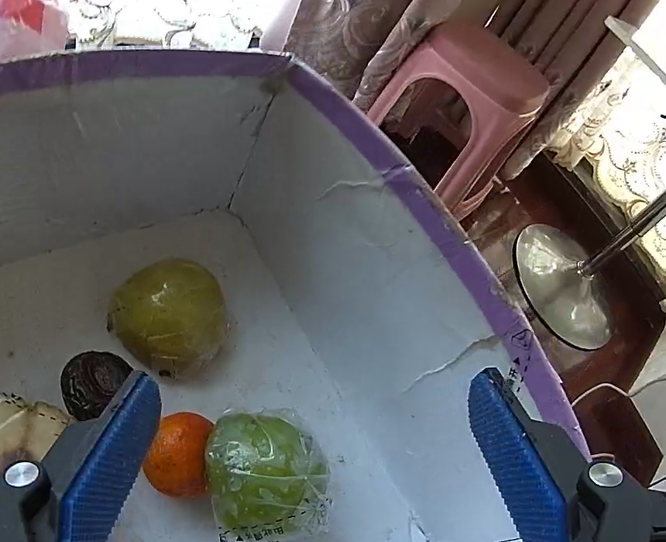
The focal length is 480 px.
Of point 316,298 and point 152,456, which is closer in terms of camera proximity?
point 152,456

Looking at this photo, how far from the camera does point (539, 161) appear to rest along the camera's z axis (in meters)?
1.498

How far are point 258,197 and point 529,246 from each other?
126.2 centimetres

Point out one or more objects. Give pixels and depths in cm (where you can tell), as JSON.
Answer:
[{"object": "wrapped green fruit", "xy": [266, 474], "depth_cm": 16.8}, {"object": "pink plastic stool", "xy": [456, 90]}]

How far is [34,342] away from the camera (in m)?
0.200

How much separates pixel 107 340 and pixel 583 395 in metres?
1.245

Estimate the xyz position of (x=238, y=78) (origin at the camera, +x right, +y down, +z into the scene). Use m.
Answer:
(-0.043, -0.087, 0.201)

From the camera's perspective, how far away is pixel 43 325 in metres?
0.207

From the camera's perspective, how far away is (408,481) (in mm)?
230

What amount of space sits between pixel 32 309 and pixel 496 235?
1.316m

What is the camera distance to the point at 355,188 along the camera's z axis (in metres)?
0.212

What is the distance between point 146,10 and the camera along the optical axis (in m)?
0.889

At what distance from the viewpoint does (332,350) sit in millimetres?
253

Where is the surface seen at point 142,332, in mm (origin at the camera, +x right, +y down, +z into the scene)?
(-88, 29, 209)

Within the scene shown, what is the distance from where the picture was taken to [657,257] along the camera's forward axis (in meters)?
1.368

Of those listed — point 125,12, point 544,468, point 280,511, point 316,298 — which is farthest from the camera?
point 125,12

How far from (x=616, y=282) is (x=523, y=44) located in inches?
33.82

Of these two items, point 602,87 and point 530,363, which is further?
point 602,87
